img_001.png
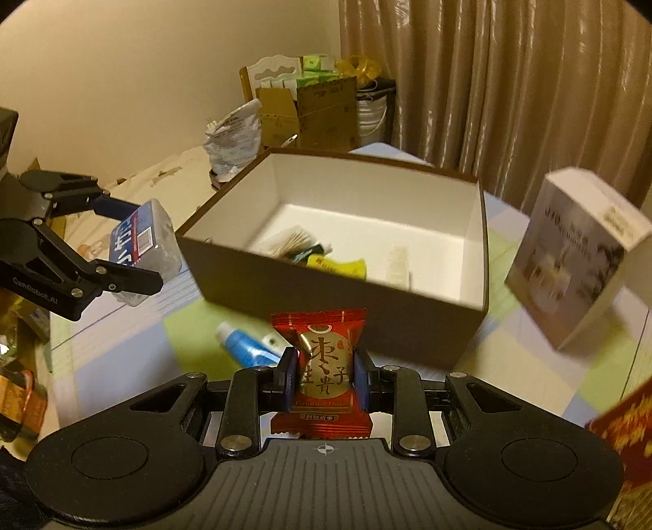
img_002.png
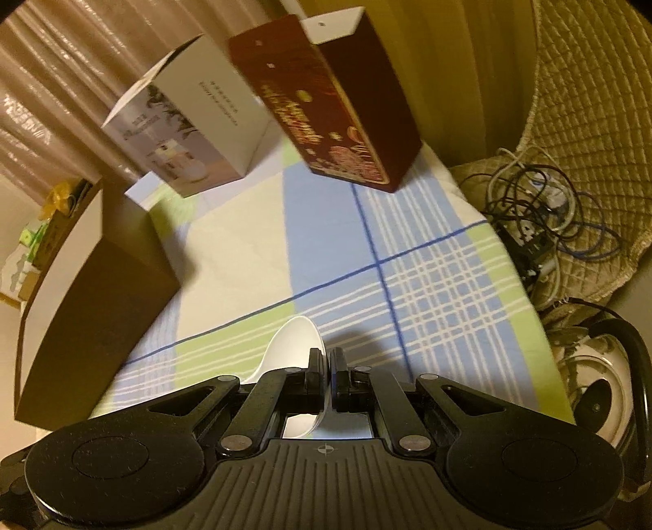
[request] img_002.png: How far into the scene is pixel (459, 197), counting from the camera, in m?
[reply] 0.229 meters.
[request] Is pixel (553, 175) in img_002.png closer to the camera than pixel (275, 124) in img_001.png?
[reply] Yep.
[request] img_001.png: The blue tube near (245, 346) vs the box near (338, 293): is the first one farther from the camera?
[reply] Yep.
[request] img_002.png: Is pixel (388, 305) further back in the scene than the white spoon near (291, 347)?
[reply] Yep.
